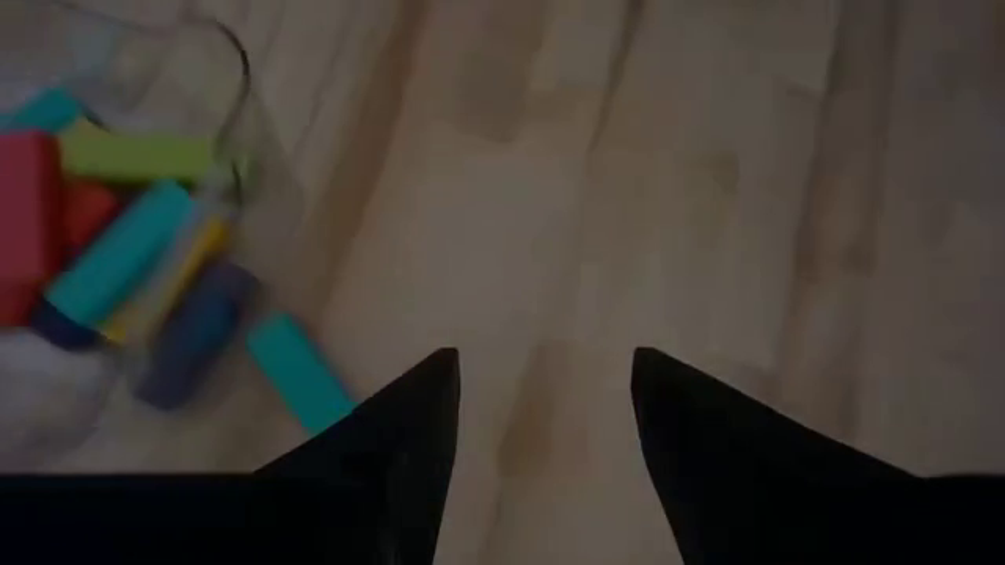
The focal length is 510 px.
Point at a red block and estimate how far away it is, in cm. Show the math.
Position in the image: (29, 148)
Endpoints: (31, 132), (31, 305)
Size in pixels = 305 - 132 = 173 px
Real size ≈ 8.3 cm
Distance from the camera = focal length × real size / size in pixels = 510 × 8.3 / 173 = 24.5 cm
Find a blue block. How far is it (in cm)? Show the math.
Position in the image: (288, 358)
Endpoints: (277, 388), (320, 356)
Size in pixels = √((320 - 277)² + (388 - 356)²) = 54 px
Real size ≈ 2.5 cm
Distance from the camera = focal length × real size / size in pixels = 510 × 2.5 / 54 = 23.6 cm
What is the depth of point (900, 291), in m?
0.303
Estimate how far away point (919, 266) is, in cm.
30.8
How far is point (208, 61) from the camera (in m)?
0.297
